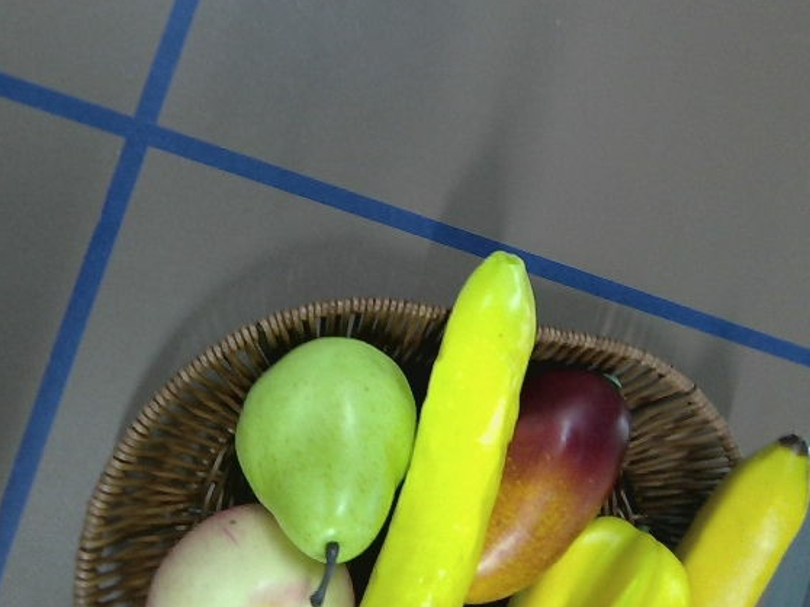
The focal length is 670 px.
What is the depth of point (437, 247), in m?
0.332
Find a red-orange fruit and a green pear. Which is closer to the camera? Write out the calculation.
Red-orange fruit: pixel (566, 450), depth: about 27.9 cm
Green pear: pixel (327, 421), depth: about 24.6 cm
Compare the depths: 24.6 < 27.9
Answer: green pear
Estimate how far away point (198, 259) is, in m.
0.308
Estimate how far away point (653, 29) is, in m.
0.354
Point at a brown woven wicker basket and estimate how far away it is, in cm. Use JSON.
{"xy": [173, 472], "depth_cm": 28.9}
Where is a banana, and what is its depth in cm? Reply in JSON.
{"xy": [741, 535], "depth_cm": 29.1}
